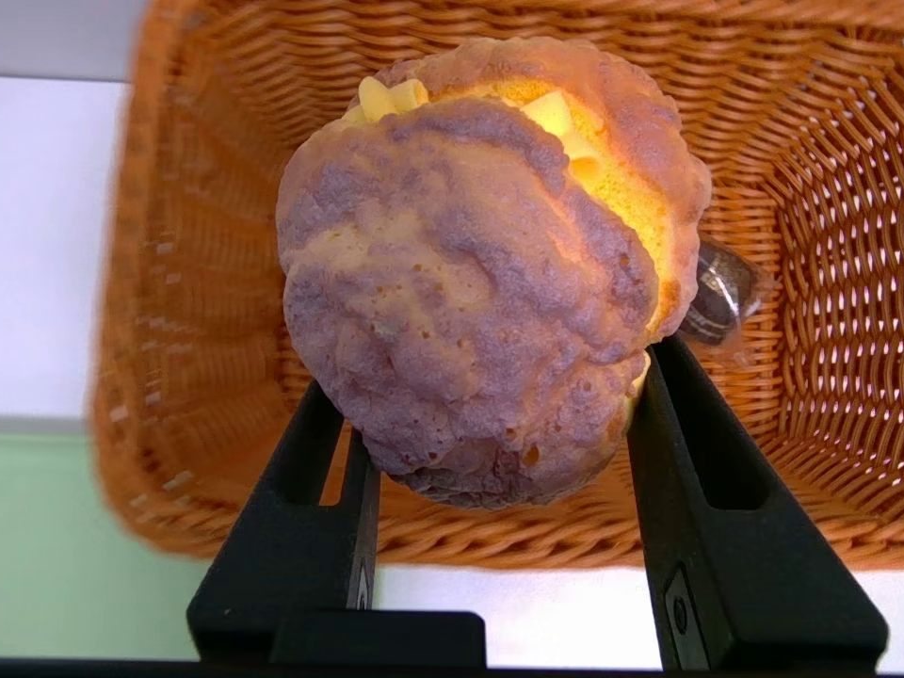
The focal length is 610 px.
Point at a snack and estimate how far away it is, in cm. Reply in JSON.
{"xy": [492, 203], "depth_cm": 8.3}
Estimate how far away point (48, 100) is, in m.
0.29
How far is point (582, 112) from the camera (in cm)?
9.6
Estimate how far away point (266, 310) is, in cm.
26.3
